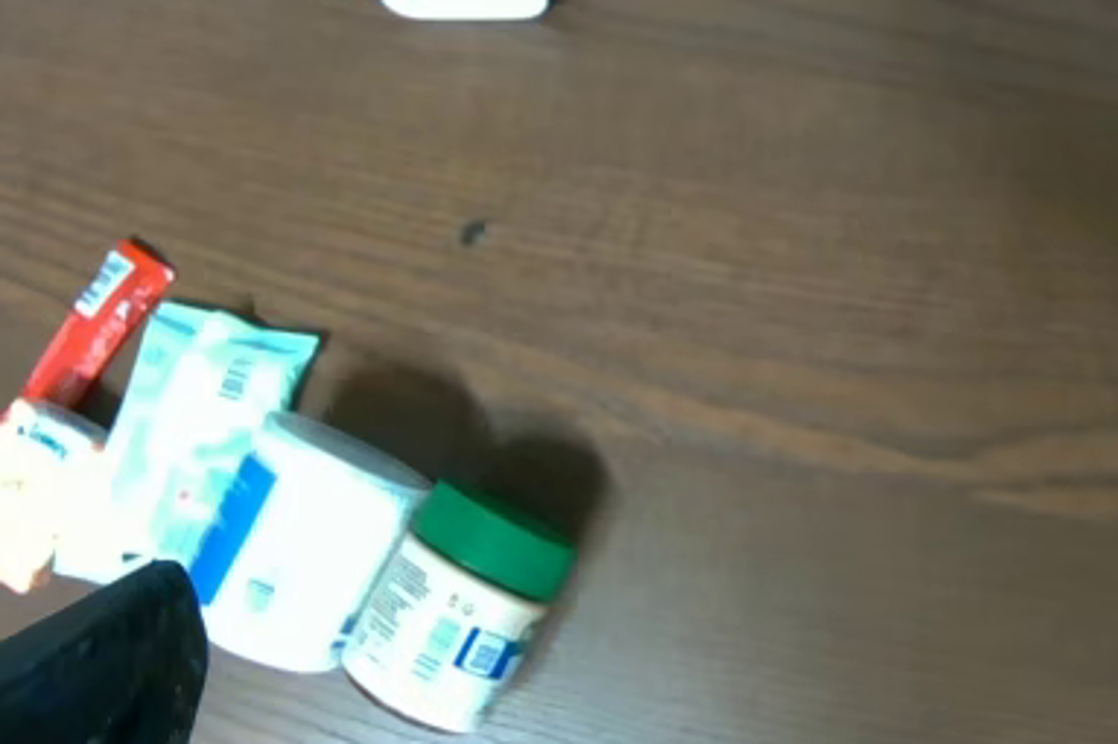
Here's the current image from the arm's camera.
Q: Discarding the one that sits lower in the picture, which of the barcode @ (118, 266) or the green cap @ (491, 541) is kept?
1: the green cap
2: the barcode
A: 2
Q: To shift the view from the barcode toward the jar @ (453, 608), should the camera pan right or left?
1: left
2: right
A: 2
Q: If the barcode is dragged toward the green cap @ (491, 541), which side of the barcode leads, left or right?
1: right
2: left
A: 1
